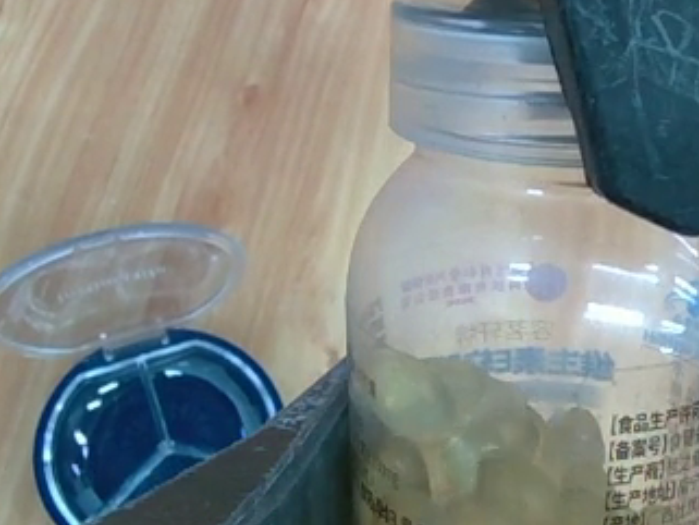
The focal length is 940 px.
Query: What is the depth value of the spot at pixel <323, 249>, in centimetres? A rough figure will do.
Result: 35 cm
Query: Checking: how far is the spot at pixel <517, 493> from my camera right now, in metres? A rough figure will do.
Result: 0.10 m
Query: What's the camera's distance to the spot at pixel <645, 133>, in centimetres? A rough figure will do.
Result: 8 cm
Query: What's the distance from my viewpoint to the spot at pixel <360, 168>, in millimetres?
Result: 366 mm
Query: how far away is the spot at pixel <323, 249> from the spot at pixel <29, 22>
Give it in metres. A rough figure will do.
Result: 0.13 m
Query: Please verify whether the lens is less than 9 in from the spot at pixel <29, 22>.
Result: No
